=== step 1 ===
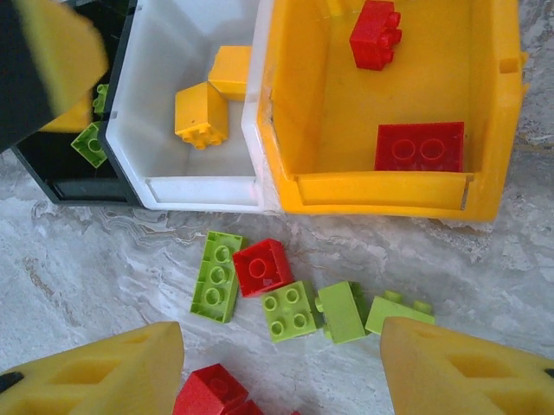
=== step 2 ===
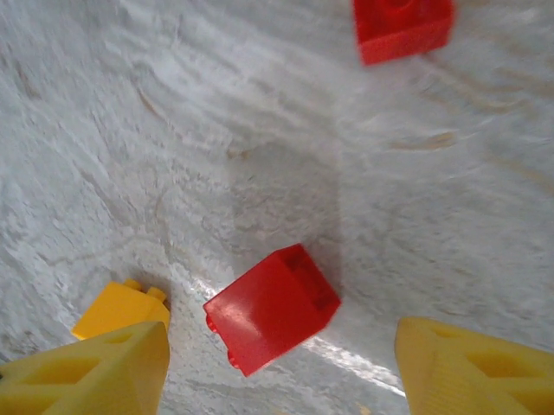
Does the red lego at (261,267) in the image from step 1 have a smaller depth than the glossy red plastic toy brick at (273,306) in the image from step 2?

Nope.

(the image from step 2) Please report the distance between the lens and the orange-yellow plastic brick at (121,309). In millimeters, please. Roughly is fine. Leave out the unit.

159

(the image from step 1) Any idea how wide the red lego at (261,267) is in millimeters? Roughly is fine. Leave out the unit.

36

